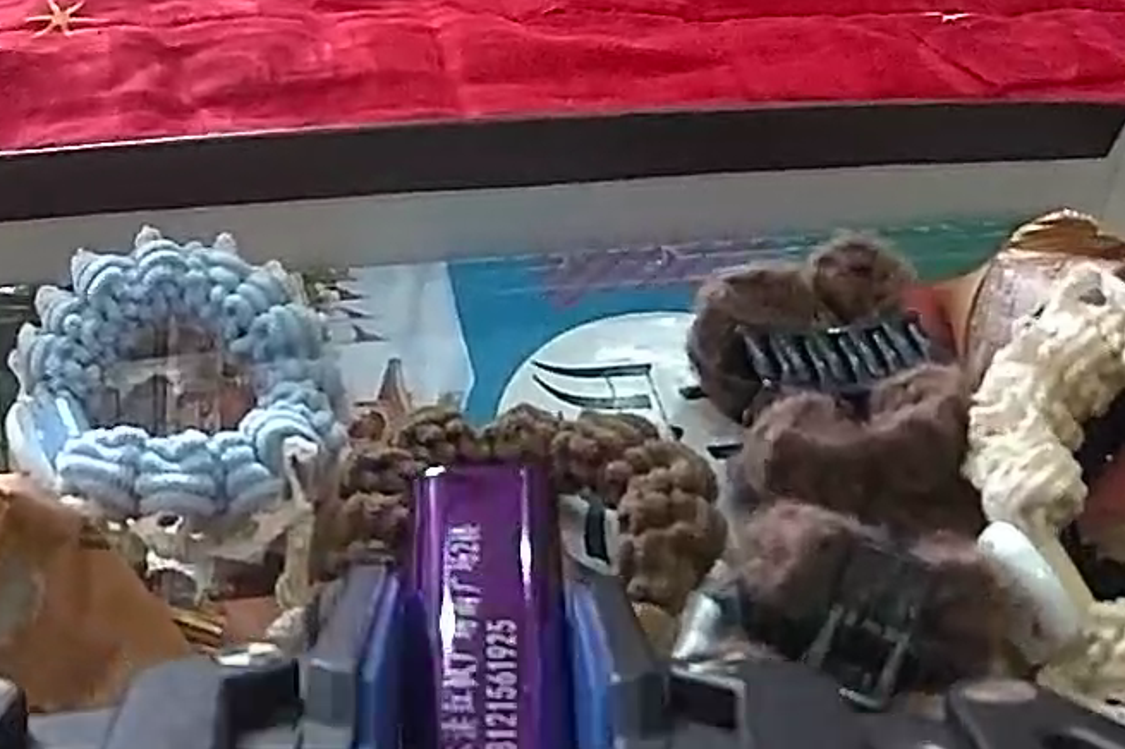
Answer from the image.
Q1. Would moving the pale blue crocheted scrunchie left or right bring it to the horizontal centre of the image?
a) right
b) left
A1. a

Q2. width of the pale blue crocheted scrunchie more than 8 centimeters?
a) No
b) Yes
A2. a

